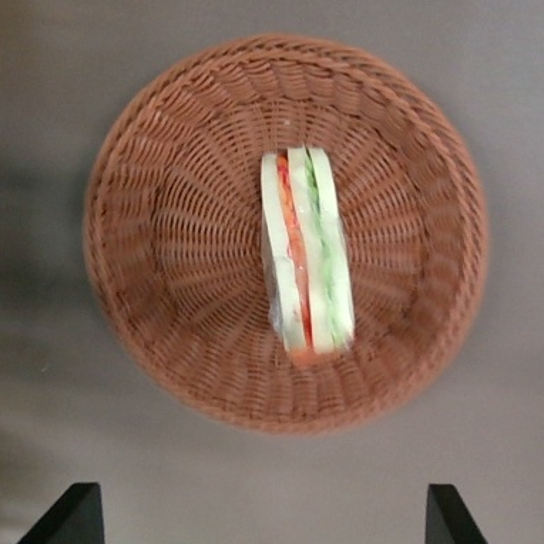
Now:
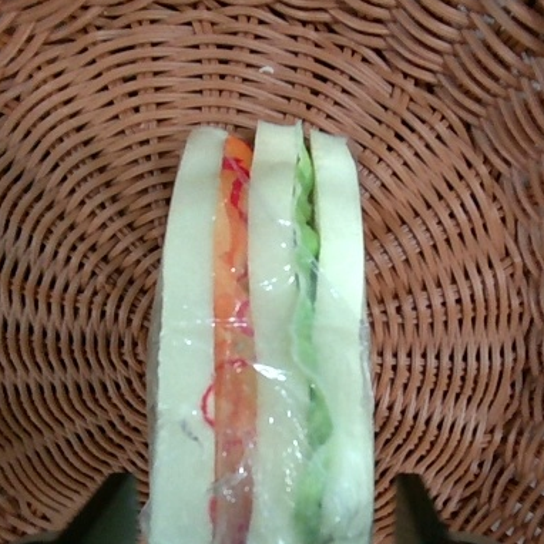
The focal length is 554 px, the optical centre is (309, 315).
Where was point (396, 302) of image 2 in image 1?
[359, 211]
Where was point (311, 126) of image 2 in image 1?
[308, 144]
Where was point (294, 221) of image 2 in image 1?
[307, 185]
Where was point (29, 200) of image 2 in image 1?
[196, 196]
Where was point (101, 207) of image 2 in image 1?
[228, 194]
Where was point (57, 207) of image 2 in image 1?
[209, 197]
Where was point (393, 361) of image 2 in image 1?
[363, 238]
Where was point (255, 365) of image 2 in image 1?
[302, 238]
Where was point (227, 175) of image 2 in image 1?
[279, 172]
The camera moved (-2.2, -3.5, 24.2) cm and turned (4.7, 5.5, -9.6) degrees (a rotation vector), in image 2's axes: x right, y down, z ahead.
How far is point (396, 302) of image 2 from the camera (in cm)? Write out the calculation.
In image 1: (359, 211)
Lens distortion: small
Corrected for the turn = (359, 211) rotated by (-4.7, -5.5, 9.6) degrees = (318, 263)
Shift in x = 318 - 396 = -78 px
Pixels from centre = 318 - 309 = 9 px
Depth = (focal length * move right - pixels from centre * move ahead) / shift = (554 * (-2.2) - 9 * 24.2) / (-78) = (-1218.8 - 217.8) / (-78) = -1436.6 / (-78) = 18.4 cm
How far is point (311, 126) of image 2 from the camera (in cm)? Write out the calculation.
In image 1: (308, 144)
Lens distortion: small
Corrected for the turn = (308, 144) rotated by (-4.7, -5.5, 9.6) degrees = (280, 190)
Shift in y = 190 - 126 = 64 px
Pixels from centre = 190 - 315 = -125 px
Depth = (focal length * move down - pixels from centre * move ahead) / shift = (554 * (-3.5) - (-125) * 24.2) / 64 = (-1939 - (-3025)) / 64 = 1086 / 64 = 17.0 cm
